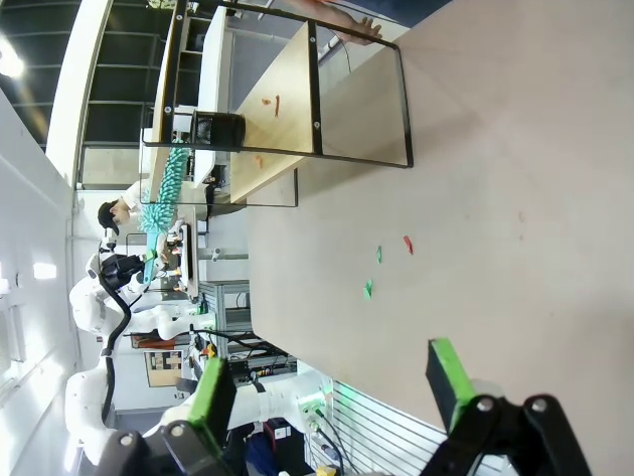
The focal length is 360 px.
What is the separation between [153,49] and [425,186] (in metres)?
6.450

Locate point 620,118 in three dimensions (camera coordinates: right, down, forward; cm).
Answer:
(28.0, -11.3, 23.6)

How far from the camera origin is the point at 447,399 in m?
0.106

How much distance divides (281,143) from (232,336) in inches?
75.14

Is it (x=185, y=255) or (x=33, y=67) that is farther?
(x=33, y=67)

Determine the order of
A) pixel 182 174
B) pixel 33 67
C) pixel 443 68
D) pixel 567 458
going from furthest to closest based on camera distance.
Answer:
pixel 33 67 → pixel 182 174 → pixel 443 68 → pixel 567 458

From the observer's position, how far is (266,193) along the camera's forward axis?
1.048 m

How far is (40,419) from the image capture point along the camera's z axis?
8.630 feet

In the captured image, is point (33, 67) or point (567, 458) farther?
point (33, 67)

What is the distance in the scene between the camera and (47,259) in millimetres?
3681

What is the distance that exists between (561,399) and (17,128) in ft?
12.980

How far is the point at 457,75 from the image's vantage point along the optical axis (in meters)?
0.417

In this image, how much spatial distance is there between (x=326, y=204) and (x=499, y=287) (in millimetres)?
423

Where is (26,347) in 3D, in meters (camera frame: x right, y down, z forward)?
(-2.930, 1.088, 2.679)

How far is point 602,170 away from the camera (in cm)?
26.0

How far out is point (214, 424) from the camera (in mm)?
108

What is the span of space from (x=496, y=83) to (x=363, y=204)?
0.313 metres

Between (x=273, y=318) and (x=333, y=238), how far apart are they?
0.413 m

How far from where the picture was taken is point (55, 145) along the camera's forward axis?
4445mm

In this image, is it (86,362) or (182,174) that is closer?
(182,174)

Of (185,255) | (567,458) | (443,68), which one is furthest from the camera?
(185,255)

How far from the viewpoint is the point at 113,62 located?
4912 millimetres

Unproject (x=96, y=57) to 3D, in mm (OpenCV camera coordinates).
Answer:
(-3692, -3032, 4727)
